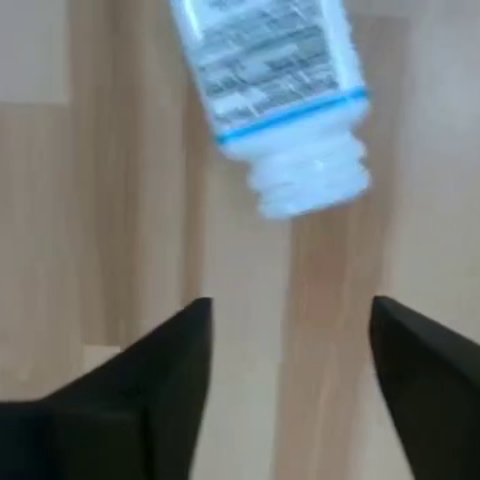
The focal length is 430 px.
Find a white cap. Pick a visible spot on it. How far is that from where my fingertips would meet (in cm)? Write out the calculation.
Where the fingertips would meet: at (294, 317), depth ≈ 10.9 cm
White cap: at (311, 175), depth ≈ 12.9 cm
Forward = object depth − fingertip depth = 12.9 − 10.9 = 2.0 cm
Right of the fingertips ≈ 0.7 cm
Down from the fingertips ≈ -3.9 cm
Straight-line distance = √(forward² + right² + down²) = √(2.0² + 0.7² + (-3.9)²) = 4.4 cm
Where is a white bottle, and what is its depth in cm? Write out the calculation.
Position in the image: (270, 48)
Edge pixels: (207, 115), (360, 71)
Size in pixels = √((360 − 207)² + (115 − 71)²) = 159 px
Real size ≈ 4.6 cm
Distance = focal length × real size / size in pixels = 430 × 4.6 / 159 = 12.4 cm
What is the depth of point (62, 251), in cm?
17.6
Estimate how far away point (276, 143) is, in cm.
12.6
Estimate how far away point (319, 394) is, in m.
0.19
